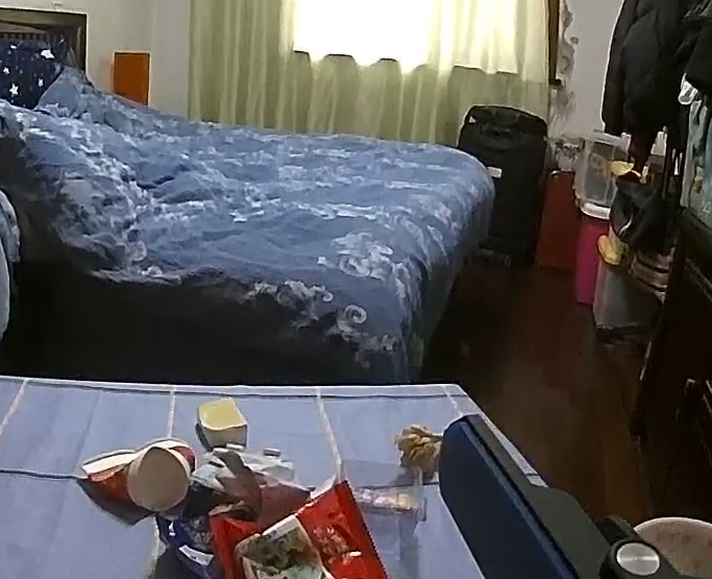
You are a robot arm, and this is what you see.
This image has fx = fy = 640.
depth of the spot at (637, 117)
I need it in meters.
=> The depth is 1.844 meters.
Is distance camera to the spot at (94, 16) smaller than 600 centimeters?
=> Yes.
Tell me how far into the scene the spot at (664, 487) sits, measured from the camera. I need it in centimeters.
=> Estimated at 132.1 centimeters.
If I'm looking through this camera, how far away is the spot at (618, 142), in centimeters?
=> The spot at (618, 142) sits about 255.2 centimeters away.
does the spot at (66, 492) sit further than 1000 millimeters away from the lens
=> No.
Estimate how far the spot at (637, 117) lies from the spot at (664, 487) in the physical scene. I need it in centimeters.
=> 110.6 centimeters or so.
